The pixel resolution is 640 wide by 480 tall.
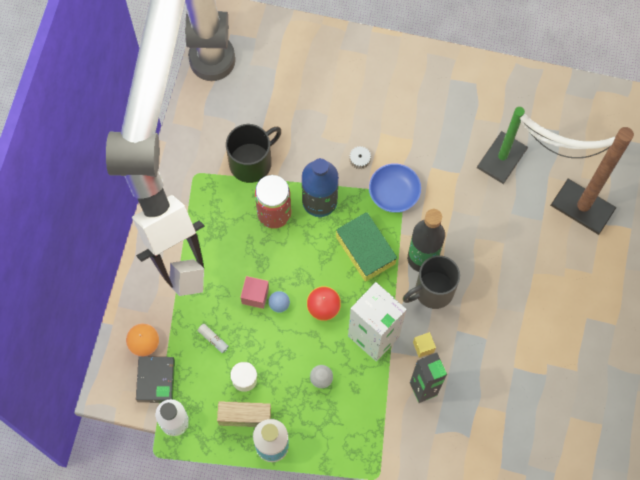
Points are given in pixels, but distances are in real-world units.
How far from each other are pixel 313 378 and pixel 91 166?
0.801 metres

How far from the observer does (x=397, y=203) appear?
2399 millimetres

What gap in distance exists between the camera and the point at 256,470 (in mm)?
3119

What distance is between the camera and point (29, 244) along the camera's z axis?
2402 mm

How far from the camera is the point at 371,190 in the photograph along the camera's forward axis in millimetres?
2391

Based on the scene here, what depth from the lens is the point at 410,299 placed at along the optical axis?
90.81 inches

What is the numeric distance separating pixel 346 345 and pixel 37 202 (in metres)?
0.665

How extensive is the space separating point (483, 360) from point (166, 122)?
784mm

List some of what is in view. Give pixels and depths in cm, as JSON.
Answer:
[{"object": "box", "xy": [428, 377], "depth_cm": 210.6}]

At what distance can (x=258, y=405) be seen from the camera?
222.5 cm

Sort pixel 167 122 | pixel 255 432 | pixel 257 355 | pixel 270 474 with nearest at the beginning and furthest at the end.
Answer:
pixel 255 432 < pixel 257 355 < pixel 167 122 < pixel 270 474

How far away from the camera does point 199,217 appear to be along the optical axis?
7.847 ft

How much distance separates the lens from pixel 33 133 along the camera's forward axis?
7.469ft

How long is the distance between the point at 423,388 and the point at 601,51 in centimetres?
169.2

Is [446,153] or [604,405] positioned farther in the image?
[446,153]

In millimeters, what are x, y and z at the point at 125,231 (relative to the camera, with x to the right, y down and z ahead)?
(-505, -22, 3186)

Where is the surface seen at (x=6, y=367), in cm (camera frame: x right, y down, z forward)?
(-62.1, 25.3, 243.1)

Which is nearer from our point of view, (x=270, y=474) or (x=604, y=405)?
(x=604, y=405)
